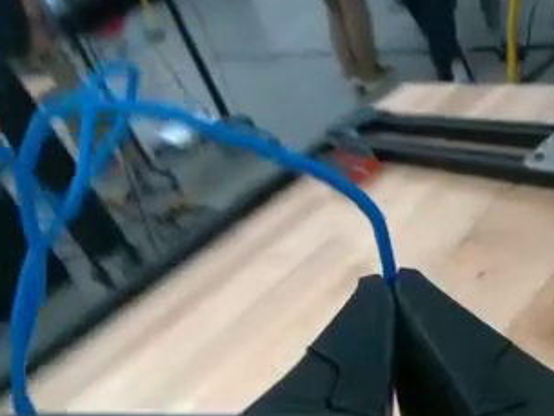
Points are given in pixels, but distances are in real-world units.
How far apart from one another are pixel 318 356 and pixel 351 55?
3.145 meters

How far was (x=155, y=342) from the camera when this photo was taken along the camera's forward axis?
21.35 inches

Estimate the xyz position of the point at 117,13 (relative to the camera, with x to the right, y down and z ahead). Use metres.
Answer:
(-0.729, -0.898, 2.785)

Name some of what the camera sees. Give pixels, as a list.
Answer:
- cord [291, 158]

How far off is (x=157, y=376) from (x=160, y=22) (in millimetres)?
2676

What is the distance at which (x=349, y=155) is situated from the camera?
670mm

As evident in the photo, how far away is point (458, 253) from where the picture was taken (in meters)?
0.464

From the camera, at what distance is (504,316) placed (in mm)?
388

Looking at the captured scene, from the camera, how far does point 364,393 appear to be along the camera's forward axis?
2.47 inches

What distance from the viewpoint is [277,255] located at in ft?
1.908

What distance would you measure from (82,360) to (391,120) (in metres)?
0.423

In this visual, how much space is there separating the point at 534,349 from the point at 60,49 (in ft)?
9.234

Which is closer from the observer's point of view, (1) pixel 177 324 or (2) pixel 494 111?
(1) pixel 177 324

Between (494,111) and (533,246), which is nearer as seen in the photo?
(533,246)

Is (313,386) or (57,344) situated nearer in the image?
(313,386)

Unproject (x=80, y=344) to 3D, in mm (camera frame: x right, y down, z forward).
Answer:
(-189, 133, 594)

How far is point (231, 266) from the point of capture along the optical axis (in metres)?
0.602

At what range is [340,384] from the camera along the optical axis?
0.212ft
